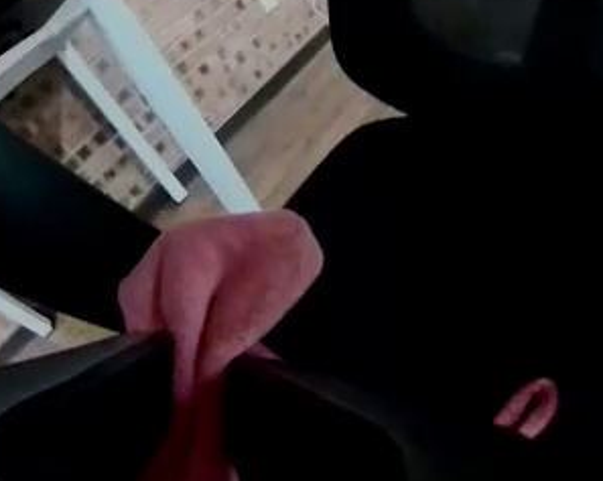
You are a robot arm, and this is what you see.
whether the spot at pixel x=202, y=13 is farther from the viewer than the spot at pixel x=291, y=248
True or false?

True.

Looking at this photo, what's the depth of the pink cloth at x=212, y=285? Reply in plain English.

Roughly 4.2 inches.

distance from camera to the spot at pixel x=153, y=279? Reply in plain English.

Looks like 4.2 inches.

